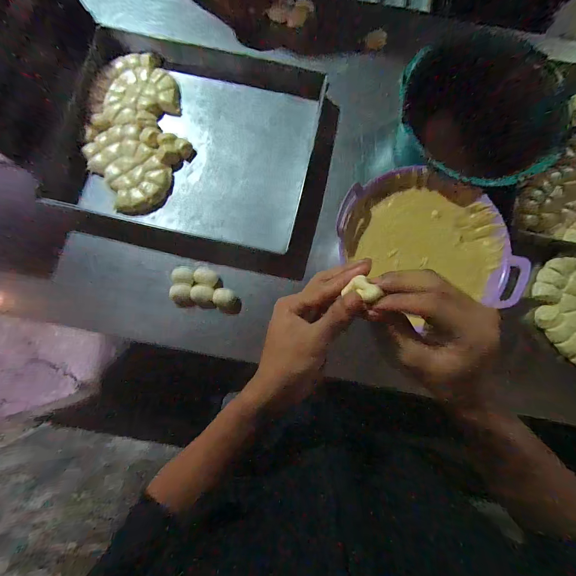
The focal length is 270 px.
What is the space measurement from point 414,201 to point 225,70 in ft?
1.732

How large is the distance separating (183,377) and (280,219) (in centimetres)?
35.1

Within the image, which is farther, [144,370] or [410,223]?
[410,223]

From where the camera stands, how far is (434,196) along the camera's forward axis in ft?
1.588

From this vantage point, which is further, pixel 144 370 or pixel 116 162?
pixel 116 162

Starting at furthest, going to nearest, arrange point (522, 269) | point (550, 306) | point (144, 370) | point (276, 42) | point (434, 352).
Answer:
point (276, 42) → point (550, 306) → point (522, 269) → point (144, 370) → point (434, 352)

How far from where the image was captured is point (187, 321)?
52.1 centimetres

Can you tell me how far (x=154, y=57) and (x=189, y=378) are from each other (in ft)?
2.264

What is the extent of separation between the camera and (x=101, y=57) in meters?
0.586

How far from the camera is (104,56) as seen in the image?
0.587m

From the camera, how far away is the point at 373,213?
49.2cm

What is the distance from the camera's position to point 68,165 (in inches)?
21.90

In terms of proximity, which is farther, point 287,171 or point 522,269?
point 287,171

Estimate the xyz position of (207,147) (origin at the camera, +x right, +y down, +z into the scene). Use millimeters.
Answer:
(-177, -312, 600)

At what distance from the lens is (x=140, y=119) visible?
1.905ft

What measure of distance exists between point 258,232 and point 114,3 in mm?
664

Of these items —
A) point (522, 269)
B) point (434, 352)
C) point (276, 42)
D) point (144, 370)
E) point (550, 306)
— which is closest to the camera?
point (434, 352)

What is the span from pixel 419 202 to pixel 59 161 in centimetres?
70.5

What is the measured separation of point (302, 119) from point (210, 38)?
310mm

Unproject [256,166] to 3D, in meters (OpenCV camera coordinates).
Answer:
(-0.071, -0.268, 0.599)

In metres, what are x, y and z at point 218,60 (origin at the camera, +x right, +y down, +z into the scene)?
(-0.160, -0.523, 0.622)

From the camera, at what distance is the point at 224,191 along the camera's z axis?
594 mm

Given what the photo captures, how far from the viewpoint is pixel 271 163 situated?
59.8 centimetres
